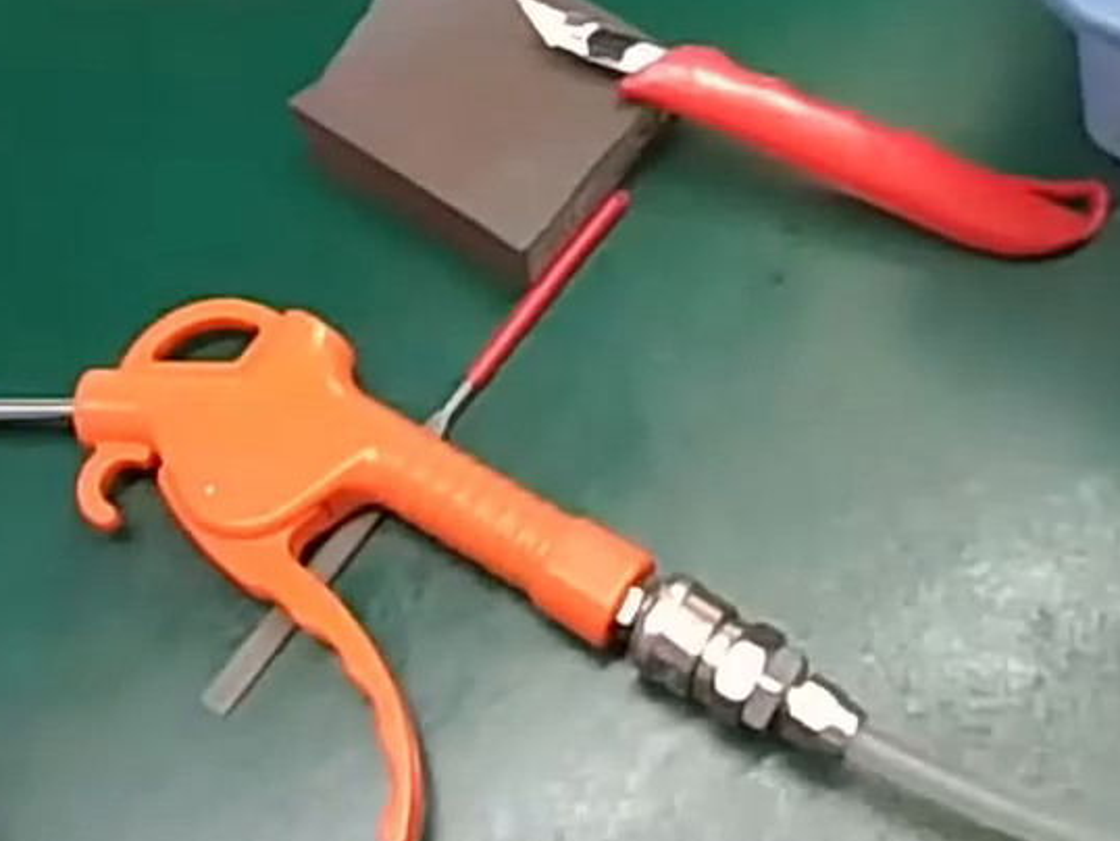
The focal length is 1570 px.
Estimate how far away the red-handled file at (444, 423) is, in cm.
37.8
